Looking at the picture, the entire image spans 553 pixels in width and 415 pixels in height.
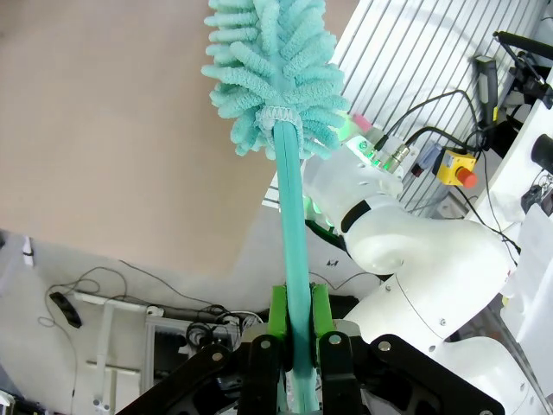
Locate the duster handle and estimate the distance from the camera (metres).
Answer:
(292, 216), 0.128 metres

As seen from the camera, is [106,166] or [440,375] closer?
[440,375]

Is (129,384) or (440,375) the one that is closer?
(440,375)

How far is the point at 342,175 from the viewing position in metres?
0.505

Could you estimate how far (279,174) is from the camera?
13.2cm

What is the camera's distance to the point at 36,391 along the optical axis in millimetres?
2381

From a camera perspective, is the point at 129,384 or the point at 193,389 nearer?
the point at 193,389

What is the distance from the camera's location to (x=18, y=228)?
0.393 meters

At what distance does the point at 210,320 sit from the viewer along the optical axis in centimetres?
183.5

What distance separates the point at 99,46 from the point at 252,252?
145.9 centimetres

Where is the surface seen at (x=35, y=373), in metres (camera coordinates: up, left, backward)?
(-1.633, 2.473, -2.153)

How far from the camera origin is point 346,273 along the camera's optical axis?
1921 mm

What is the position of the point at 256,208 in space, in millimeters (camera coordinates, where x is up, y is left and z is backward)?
(5, 36, -475)

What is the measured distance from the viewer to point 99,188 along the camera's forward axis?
0.396m

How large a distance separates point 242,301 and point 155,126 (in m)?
1.672

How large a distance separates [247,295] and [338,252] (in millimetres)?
611

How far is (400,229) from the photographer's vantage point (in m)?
0.381

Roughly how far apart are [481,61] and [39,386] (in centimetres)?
421.8
